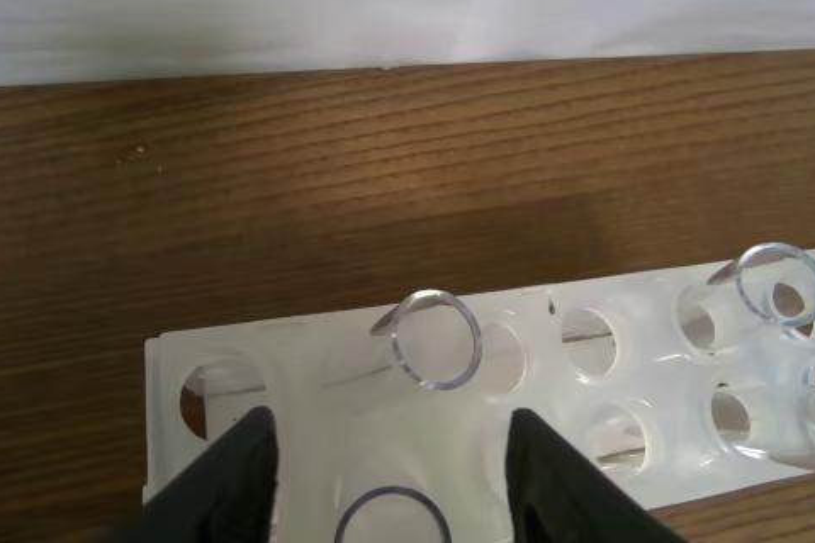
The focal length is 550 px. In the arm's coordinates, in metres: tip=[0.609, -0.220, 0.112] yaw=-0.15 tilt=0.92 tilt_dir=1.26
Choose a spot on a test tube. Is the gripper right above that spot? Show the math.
Test tube: pixel (763, 297)
Where the gripper would land: (375, 449)
Offset right in the picture ≈ 0.101 m
Offset up in the picture ≈ 0.043 m
Picture right, in the arm's axes = (cos(yaw), sin(yaw)) = (cos(-0.15), sin(-0.15)) = (0.989, -0.149)
Picture up, in the arm's axes = (-sin(yaw), cos(yaw)) = (0.149, 0.989)
Move = offset right × picture right + offset up × picture up = 0.101 × (0.989, -0.149) + 0.043 × (0.149, 0.989) = (0.106, 0.027) m
Goal = tip + move = (0.609, -0.220) + (0.106, 0.027) = (0.715, -0.193) m
Length of the move = √(0.106² + 0.027²) = 0.109 m
Lined up (within 0.02 m)? 0.109 ≥ 0.02, so no
